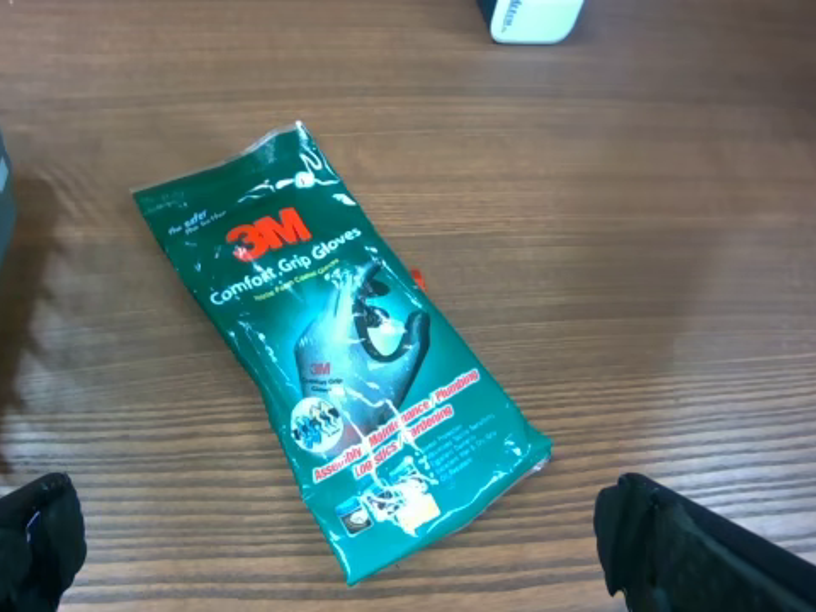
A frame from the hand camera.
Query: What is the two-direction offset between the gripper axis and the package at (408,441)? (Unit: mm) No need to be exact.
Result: Right: 35 millimetres, down: 134 millimetres
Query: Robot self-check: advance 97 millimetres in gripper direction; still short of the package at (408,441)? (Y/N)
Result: Y
